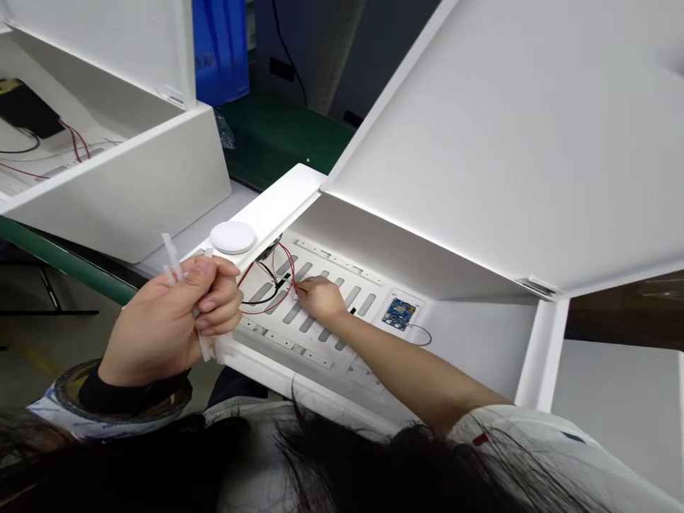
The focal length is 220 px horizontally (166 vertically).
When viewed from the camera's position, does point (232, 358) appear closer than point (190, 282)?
No

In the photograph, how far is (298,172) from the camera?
0.290 metres

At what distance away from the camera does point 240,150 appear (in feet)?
1.839

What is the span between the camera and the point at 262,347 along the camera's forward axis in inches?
15.60

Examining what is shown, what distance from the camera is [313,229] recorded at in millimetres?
514

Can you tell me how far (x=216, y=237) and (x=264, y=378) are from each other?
0.593 feet

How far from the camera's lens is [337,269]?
1.707 feet

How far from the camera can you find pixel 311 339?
452 millimetres

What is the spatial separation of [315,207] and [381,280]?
10.55 inches

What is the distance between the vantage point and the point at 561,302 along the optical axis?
1.128 feet

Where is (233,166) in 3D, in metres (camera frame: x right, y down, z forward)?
(-0.281, -0.311, 0.533)

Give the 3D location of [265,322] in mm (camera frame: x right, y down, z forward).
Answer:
(-154, 173, 430)

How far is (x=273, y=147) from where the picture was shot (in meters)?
0.592

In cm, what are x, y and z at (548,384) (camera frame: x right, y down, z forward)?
(21.5, 18.1, 28.9)

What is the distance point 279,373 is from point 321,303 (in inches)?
7.76

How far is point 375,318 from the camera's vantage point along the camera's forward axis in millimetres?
511

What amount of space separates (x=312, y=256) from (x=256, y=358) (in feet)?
1.104

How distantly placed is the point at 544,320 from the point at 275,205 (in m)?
0.383

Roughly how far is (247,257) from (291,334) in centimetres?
29.3
